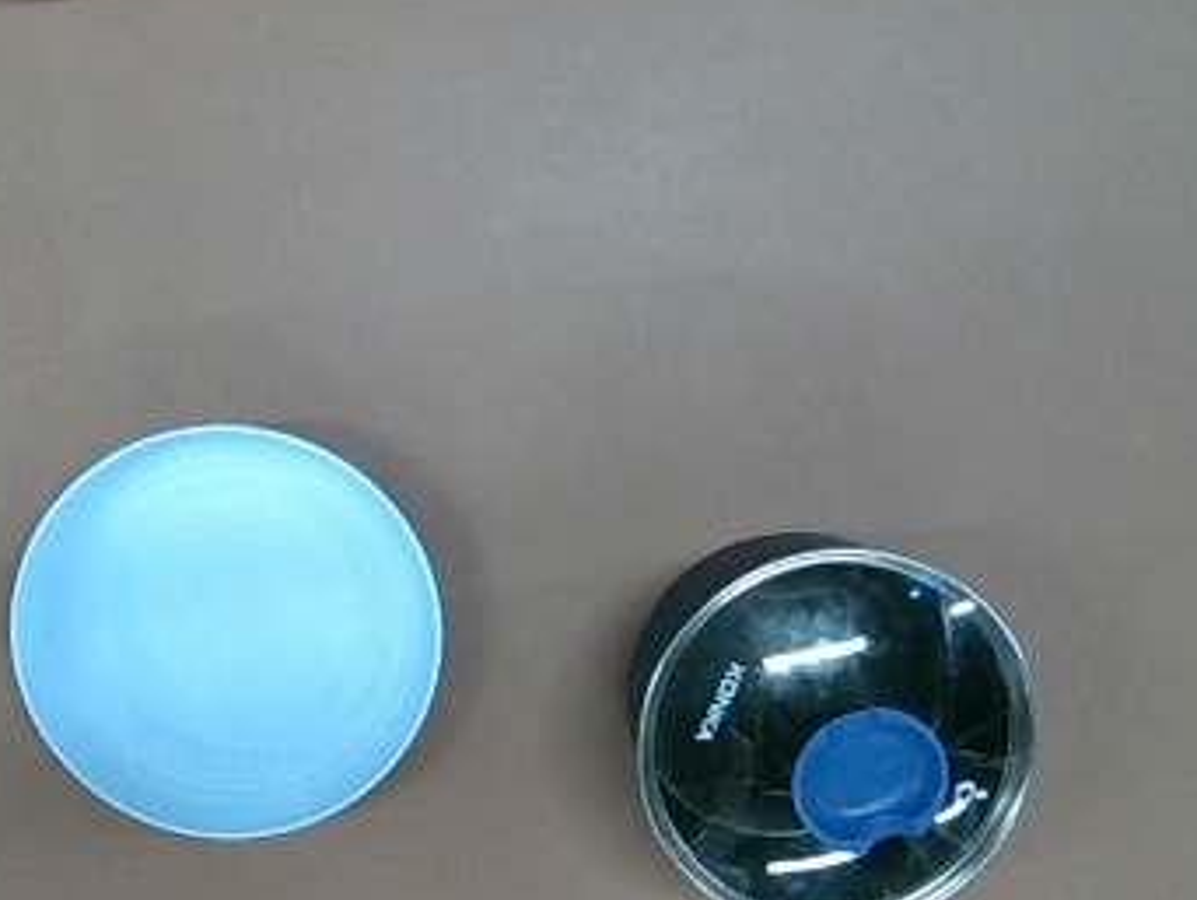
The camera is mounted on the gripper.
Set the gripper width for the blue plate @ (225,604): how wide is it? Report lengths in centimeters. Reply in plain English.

The blue plate @ (225,604) is approximately 19.9 centimeters in width.

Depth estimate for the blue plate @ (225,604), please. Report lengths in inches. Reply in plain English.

Looking through the camera, the blue plate @ (225,604) is about 25.6 inches away.

